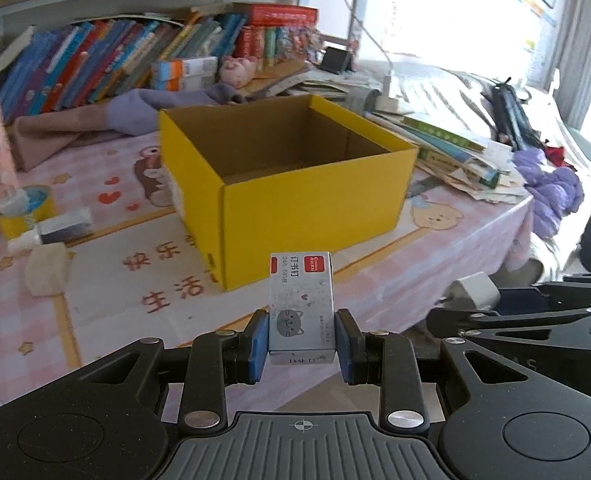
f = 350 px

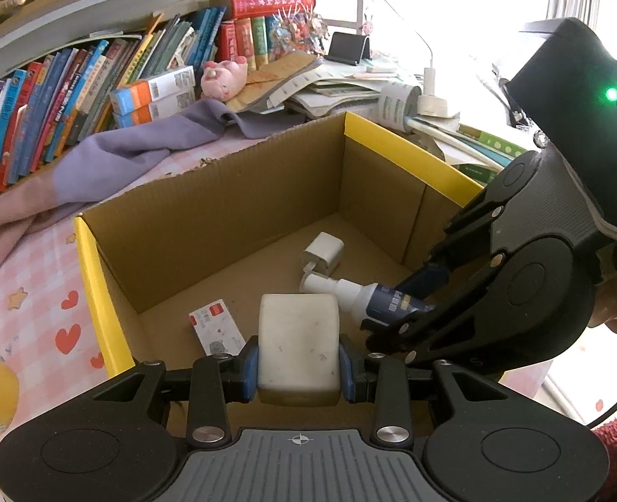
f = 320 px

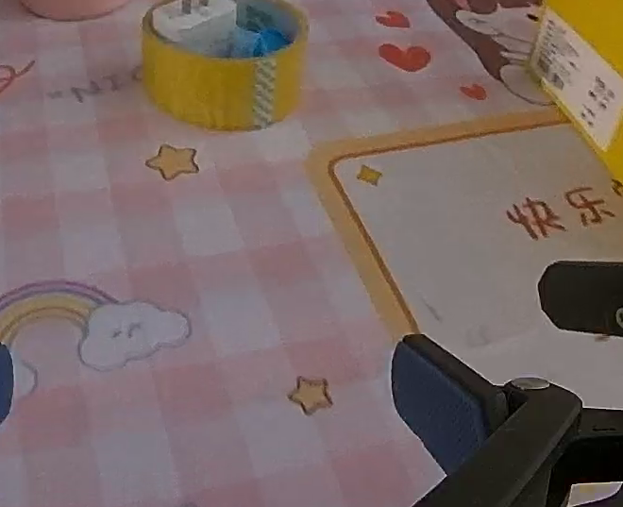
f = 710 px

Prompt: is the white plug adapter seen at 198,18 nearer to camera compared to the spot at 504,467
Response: no

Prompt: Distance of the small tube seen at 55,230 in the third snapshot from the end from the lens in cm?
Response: 33.5 cm

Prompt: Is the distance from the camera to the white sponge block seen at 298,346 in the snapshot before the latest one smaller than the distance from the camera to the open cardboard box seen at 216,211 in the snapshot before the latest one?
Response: yes

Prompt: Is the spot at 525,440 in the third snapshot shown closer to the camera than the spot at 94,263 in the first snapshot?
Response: yes

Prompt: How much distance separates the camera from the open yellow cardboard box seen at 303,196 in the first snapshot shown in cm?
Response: 31.6 cm

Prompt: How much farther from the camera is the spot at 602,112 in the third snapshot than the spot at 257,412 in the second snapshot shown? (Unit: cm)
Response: 18.2 cm

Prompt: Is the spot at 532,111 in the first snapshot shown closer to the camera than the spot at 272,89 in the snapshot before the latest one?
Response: no

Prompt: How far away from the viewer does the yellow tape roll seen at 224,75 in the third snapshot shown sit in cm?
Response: 34.5 cm

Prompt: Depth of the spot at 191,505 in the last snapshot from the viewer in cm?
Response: 23.0 cm

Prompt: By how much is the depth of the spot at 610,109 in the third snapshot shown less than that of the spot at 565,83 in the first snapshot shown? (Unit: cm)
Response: 209.5 cm

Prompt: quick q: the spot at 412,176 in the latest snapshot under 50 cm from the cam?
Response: yes

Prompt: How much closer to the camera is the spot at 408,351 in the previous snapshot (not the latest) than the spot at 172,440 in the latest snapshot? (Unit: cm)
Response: 8.9 cm

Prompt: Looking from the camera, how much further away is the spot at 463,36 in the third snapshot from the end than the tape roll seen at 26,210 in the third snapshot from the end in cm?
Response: 119.5 cm

